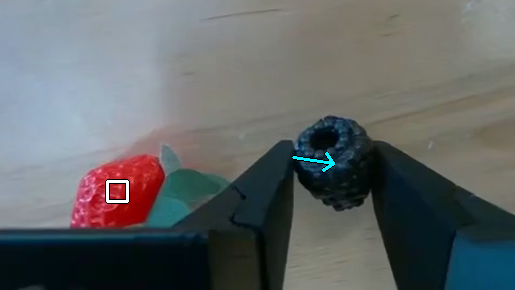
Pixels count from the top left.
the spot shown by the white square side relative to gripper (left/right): Left
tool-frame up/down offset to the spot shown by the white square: Down: 0.002 meters
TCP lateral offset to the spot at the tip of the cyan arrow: Left: 0.003 meters
